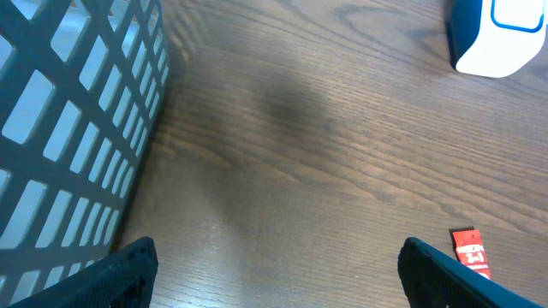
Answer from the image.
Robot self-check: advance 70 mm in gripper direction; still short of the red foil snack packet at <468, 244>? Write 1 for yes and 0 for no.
1

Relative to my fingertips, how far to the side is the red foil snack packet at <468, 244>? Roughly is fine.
Right: 213 mm

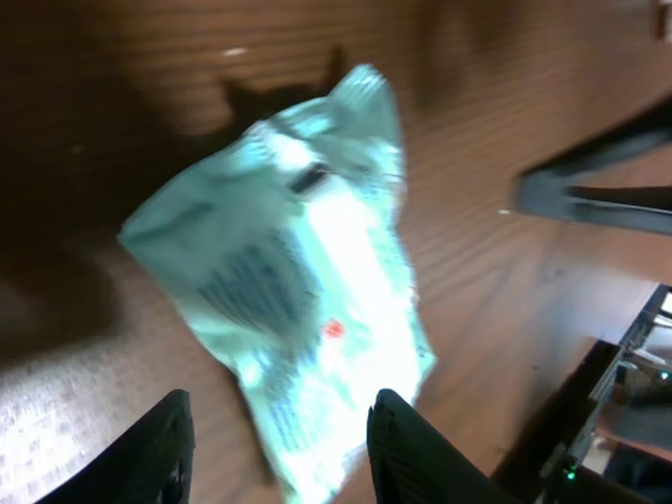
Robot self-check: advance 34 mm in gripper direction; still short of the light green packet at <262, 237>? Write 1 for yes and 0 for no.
0

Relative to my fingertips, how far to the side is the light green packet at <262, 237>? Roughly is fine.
Left: 2 mm

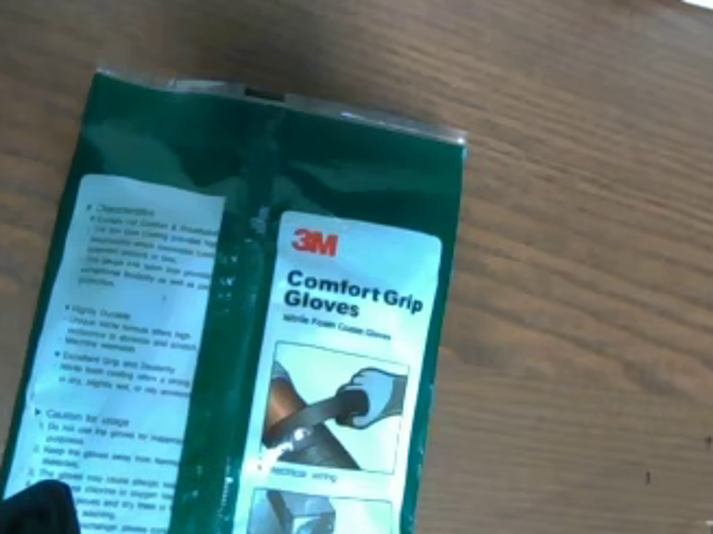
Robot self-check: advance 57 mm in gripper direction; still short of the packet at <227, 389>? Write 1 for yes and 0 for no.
1

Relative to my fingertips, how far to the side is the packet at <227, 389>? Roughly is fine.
Left: 53 mm

